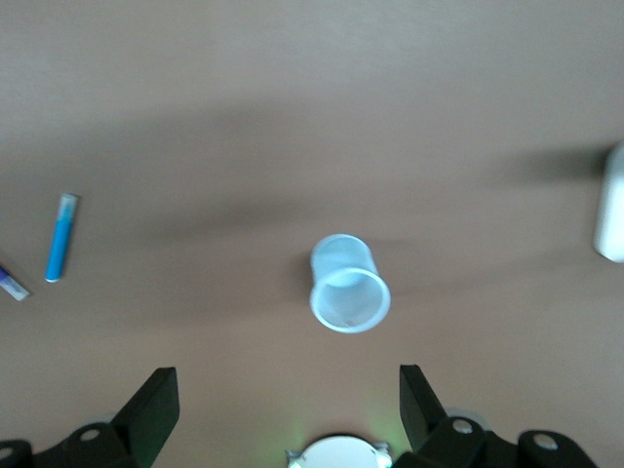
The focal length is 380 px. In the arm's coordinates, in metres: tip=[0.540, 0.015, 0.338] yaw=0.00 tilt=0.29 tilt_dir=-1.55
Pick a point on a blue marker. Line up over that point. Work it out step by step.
Blue marker: at (68, 202)
Where the gripper would land: (301, 176)
Gap right in the picture ≈ -0.297 m
Gap up in the picture ≈ -0.027 m
Picture right, in the arm's axes = (cos(yaw), sin(yaw)) = (cos(0.00), sin(0.00)) = (1.000, 0.000)
Picture up, in the arm's axes = (-sin(yaw), cos(yaw)) = (0.000, 1.000)
Move = gap right × picture right + gap up × picture up = -0.297 × (1.000, 0.000) + (-0.027) × (0.000, 1.000) = (-0.297, -0.027) m
New position = tip + move = (0.540, 0.015) + (-0.297, -0.027) = (0.243, -0.012) m
Distance to move = √((-0.297)² + (-0.027)²) = 0.298 m
Lined up before the move (within 0.02 m)? 0.298 ≥ 0.02, so no
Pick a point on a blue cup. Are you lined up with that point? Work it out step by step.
Blue cup: at (349, 297)
Where the gripper would land: (301, 176)
Gap right in the picture ≈ 0.064 m
Gap up in the picture ≈ -0.162 m
Picture right, in the arm's axes = (cos(yaw), sin(yaw)) = (cos(0.00), sin(0.00)) = (1.000, 0.000)
Picture up, in the arm's axes = (-sin(yaw), cos(yaw)) = (0.000, 1.000)
Move = gap right × picture right + gap up × picture up = 0.064 × (1.000, 0.000) + (-0.162) × (0.000, 1.000) = (0.064, -0.162) m
New position = tip + move = (0.540, 0.015) + (0.064, -0.162) = (0.604, -0.147) m
Distance to move = √(0.064² + (-0.162)²) = 0.174 m
Lined up (within 0.02 m)? 0.174 ≥ 0.02, so no
